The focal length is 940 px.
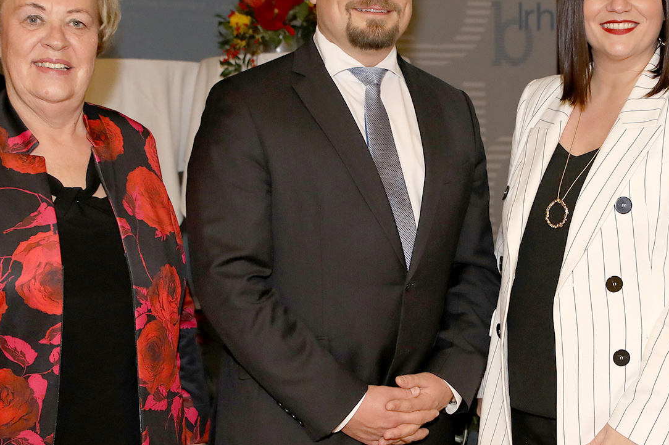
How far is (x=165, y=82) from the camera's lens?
424 cm

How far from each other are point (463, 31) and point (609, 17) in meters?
4.81

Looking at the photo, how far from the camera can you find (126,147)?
6.77ft

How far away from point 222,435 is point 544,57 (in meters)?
5.13

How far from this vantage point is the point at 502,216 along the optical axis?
199 centimetres

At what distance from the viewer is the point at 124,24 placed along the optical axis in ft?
22.8

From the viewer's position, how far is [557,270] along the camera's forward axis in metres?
1.87

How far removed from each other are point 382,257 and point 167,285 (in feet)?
1.47

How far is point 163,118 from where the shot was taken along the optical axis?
13.8ft

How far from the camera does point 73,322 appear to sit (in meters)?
1.87

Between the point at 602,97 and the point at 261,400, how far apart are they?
98cm

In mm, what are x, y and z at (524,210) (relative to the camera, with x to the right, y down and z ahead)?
(407, -26, 1964)

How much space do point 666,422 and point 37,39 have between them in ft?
4.68

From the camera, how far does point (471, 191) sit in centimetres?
217

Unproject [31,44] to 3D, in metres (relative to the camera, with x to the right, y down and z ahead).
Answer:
(-0.58, -0.35, 1.93)

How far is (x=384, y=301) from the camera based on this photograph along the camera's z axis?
197cm

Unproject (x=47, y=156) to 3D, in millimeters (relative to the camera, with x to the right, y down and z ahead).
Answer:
(-563, -131, 1956)

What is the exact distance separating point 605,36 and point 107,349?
1195 millimetres
